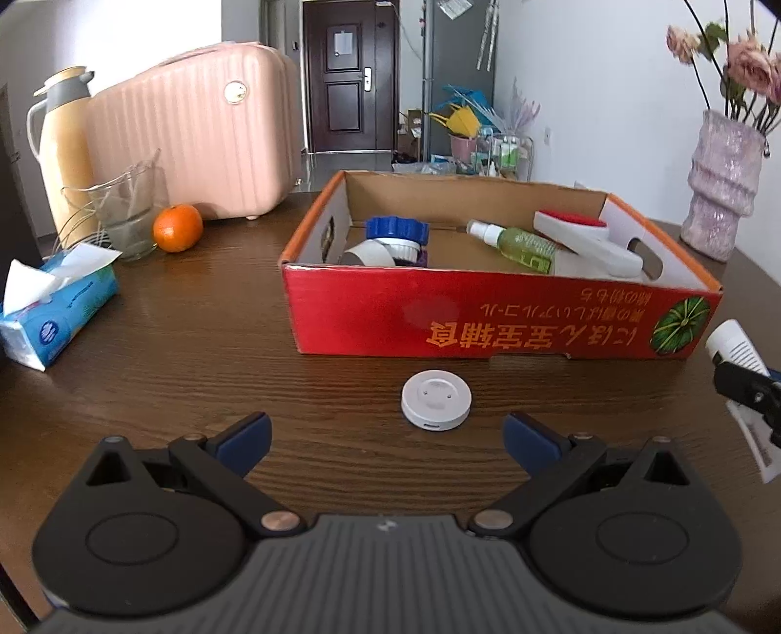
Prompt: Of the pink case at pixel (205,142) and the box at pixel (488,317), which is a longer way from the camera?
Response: The pink case.

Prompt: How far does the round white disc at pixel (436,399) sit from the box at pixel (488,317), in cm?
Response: 6.0cm.

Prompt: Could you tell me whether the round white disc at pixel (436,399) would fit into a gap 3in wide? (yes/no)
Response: Yes.

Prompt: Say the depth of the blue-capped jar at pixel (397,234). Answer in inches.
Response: 11.5in.

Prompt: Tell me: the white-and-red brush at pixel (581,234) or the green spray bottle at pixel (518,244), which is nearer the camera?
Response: The white-and-red brush.

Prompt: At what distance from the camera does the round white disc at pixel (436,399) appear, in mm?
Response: 207mm.

